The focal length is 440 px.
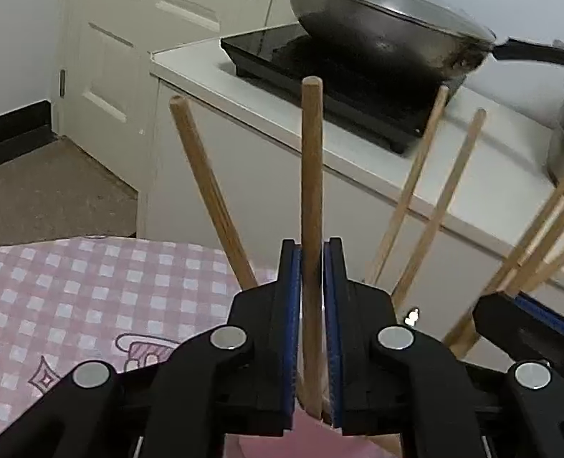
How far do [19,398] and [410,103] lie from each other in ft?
1.68

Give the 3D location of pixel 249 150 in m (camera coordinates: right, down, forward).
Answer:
(-0.037, -0.089, 0.504)

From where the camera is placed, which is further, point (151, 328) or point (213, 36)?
point (213, 36)

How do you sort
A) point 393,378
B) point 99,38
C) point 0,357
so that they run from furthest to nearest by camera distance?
point 99,38, point 0,357, point 393,378

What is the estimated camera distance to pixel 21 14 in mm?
1223

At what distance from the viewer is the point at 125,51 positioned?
122.9 cm

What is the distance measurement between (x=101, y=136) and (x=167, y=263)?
4.196 ft

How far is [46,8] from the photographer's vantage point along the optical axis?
129.3 cm

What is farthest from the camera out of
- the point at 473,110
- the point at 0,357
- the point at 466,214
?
the point at 473,110

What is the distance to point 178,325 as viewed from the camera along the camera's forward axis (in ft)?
1.08

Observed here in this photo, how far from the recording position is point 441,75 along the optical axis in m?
0.51

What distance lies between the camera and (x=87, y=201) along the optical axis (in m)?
1.38

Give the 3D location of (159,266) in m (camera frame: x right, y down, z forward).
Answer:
(-0.104, 0.035, 0.368)

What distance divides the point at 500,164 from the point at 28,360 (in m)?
0.57

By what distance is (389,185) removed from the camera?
43.8 cm

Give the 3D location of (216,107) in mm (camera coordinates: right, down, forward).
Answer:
(-78, -141, 502)

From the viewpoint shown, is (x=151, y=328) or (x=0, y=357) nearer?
(x=0, y=357)

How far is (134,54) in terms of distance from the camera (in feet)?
3.98

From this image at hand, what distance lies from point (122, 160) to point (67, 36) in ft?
1.65

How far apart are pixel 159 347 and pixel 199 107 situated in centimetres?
31.1

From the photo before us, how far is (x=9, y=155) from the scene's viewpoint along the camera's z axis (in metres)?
1.43

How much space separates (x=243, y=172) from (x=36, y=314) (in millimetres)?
300

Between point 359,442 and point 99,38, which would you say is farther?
point 99,38
